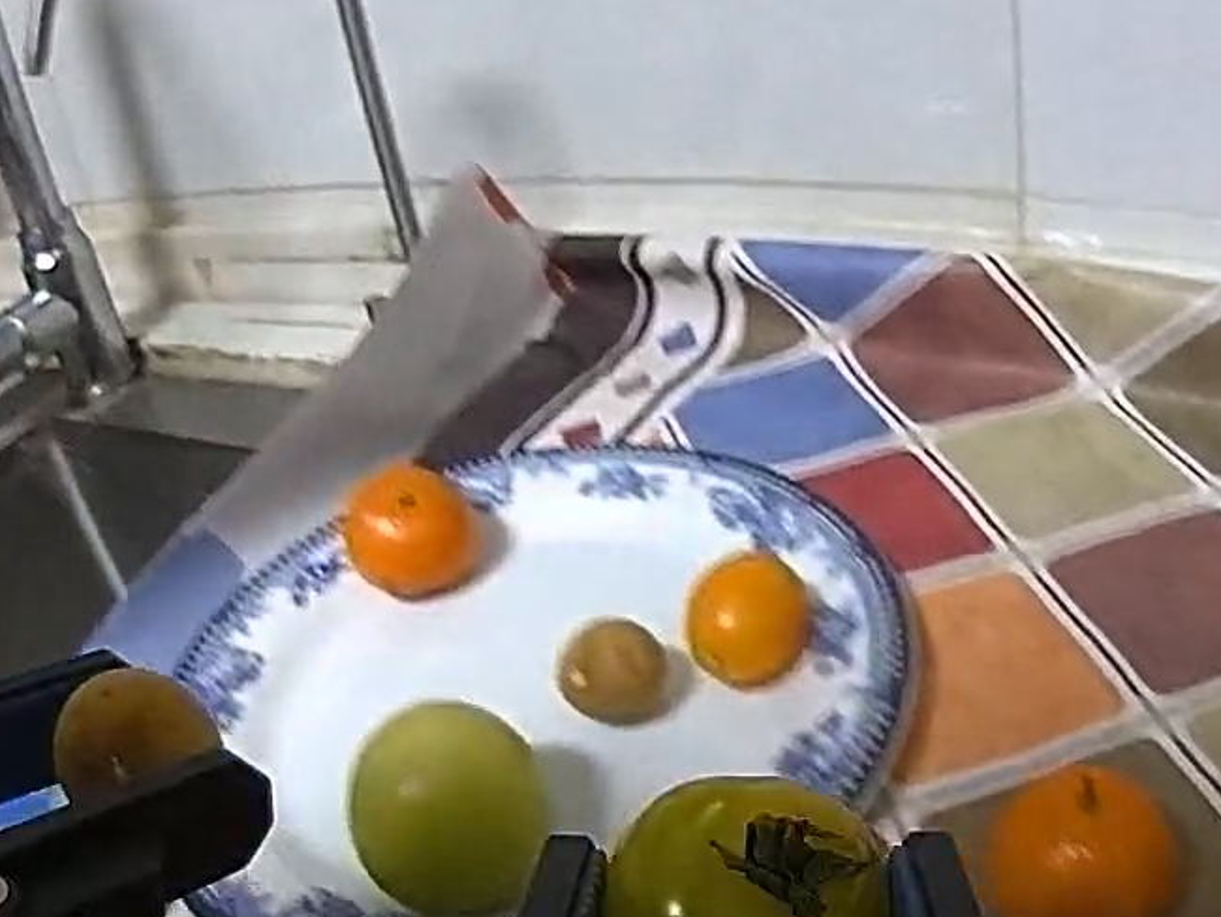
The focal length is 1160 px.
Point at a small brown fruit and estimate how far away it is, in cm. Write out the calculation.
Position in the image: (613, 668)
Edge pixels: (556, 672), (673, 672)
Size in pixels = 673 - 556 = 117 px
Real size ~ 3.0 cm
Distance from the camera = focal length * real size / size in pixels = 1160 * 3.0 / 117 = 29.7 cm
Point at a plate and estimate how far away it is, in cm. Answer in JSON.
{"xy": [543, 560], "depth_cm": 37.0}
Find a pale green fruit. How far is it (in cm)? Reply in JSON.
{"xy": [449, 808], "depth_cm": 24.3}
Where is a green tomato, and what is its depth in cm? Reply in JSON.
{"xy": [744, 908], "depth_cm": 10.8}
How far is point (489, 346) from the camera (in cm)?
47.1
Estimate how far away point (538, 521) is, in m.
0.383
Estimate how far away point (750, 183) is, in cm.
47.0
